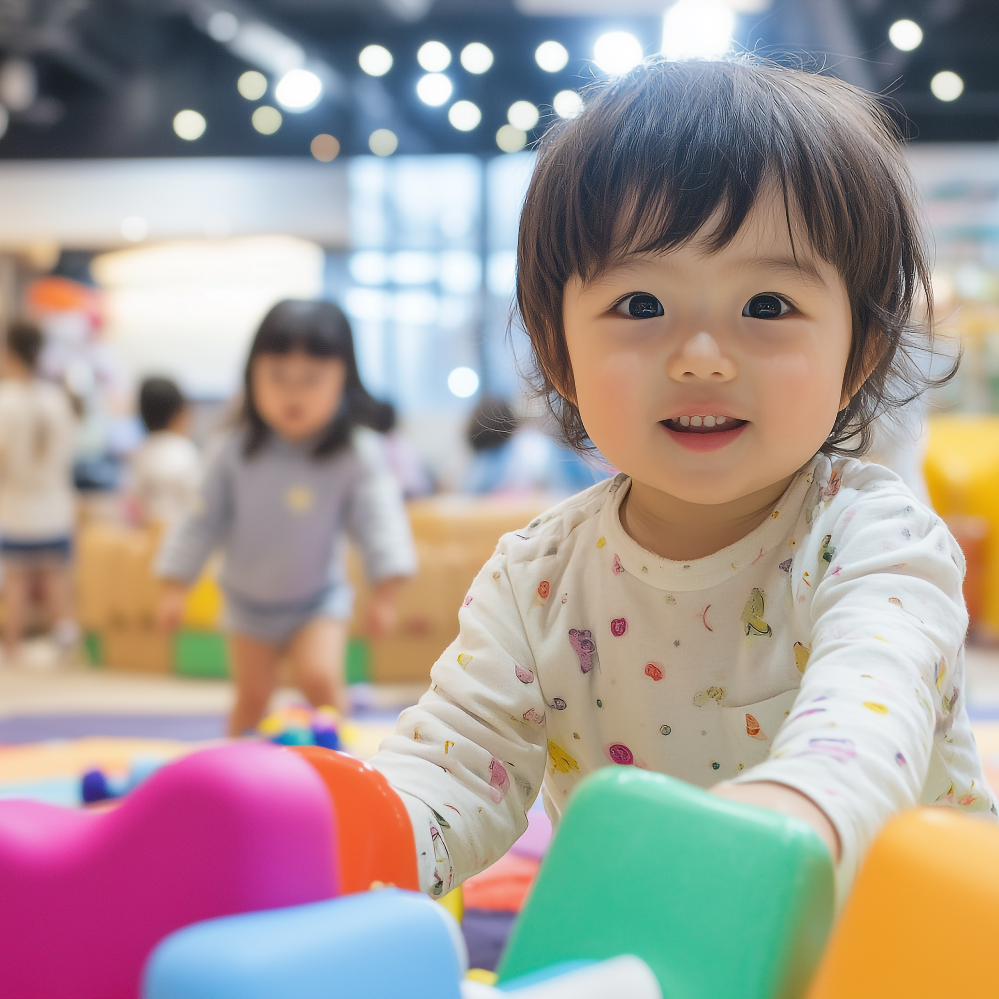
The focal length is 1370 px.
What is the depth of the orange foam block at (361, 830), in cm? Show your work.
Edges: (318, 747), (368, 889)
Actual size ≈ 7.3 cm
Size in the image = sqrt((368 - 318)^2 + (889 - 747)^2) = 151 px
Distance from the camera = focal length * actual size / size in the image = 1370 * 7.3 / 151 = 66.2 cm
